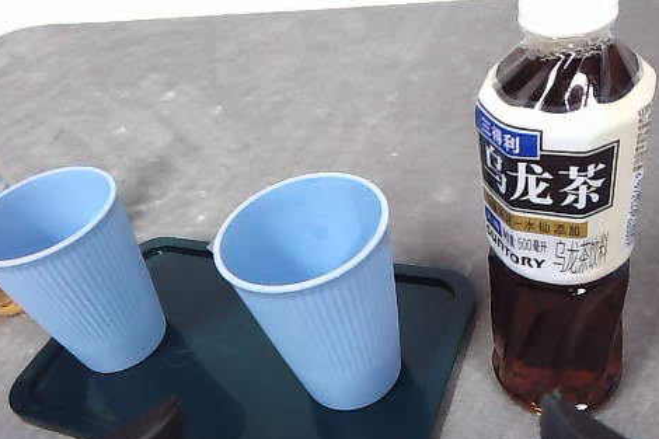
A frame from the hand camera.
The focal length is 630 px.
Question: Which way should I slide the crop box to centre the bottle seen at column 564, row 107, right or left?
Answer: right

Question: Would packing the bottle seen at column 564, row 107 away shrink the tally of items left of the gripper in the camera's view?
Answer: no

